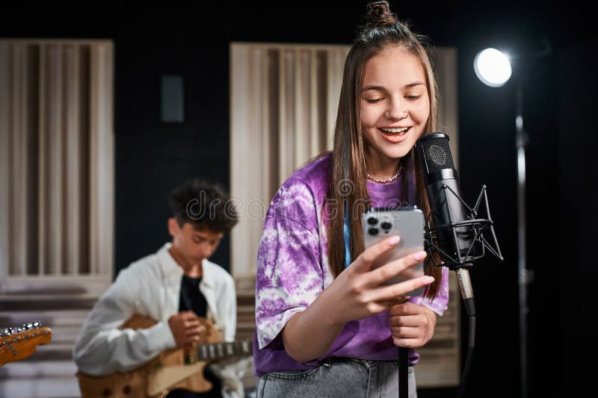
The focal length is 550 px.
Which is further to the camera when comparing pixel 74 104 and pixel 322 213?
pixel 74 104

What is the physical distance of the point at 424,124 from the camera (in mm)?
1090

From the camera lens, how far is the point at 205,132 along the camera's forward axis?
3477 mm

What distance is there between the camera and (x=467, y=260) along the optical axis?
0.88 meters

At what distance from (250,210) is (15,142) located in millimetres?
1515

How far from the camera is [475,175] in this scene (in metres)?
3.64

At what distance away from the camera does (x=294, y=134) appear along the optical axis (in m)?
3.51

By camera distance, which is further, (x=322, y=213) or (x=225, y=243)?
(x=225, y=243)

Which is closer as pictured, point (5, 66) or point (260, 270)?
point (260, 270)

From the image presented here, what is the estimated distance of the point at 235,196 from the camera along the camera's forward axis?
345cm

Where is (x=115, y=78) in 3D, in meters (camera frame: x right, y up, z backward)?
(-1.15, 0.76, -3.43)

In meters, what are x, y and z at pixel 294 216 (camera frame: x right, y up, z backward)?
(-0.01, -0.03, -1.00)

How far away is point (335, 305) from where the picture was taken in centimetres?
82

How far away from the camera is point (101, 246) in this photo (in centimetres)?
338

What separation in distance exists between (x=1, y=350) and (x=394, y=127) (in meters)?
1.03

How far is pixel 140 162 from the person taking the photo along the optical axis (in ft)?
11.2

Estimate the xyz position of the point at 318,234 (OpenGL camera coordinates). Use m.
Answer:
(0.04, -0.07, -1.03)

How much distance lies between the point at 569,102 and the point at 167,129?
257 centimetres

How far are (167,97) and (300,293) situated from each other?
2.71m

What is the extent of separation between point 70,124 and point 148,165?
21.4 inches

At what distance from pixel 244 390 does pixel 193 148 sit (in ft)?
5.05
